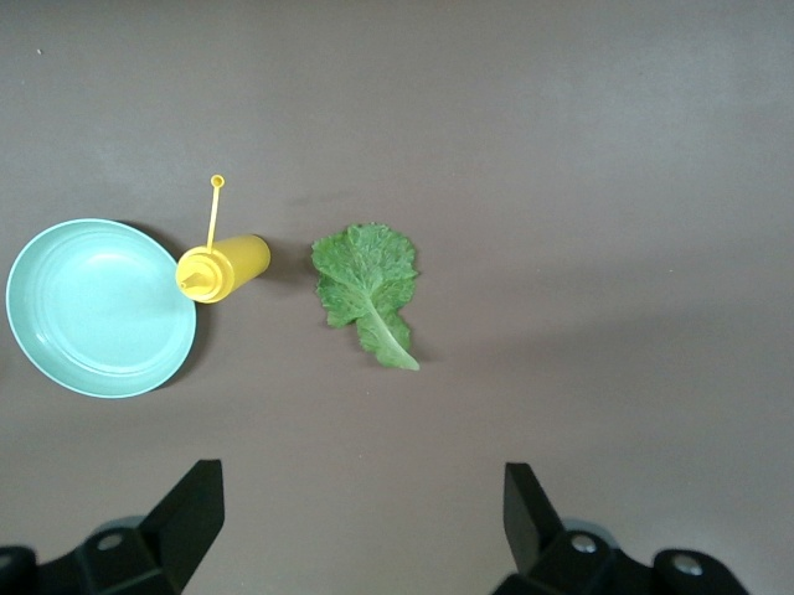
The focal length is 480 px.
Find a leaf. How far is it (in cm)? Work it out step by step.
Location: (365, 260)
Opposite edges: (364, 225), (366, 350)
Apparent size = √((366 - 364)² + (350 - 225)²) = 125 px
Actual size ≈ 13.8 cm
Depth = focal length × actual size / apparent size = 480 × 13.8 / 125 = 53.0 cm
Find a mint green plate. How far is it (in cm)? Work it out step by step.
Location: (101, 315)
Opposite edges: (62, 224), (137, 395)
Apparent size = √((137 - 62)² + (395 - 224)²) = 187 px
Actual size ≈ 19.9 cm
Depth = focal length × actual size / apparent size = 480 × 19.9 / 187 = 51.1 cm
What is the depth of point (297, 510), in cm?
59.7
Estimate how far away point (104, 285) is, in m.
0.528
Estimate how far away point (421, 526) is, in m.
0.608
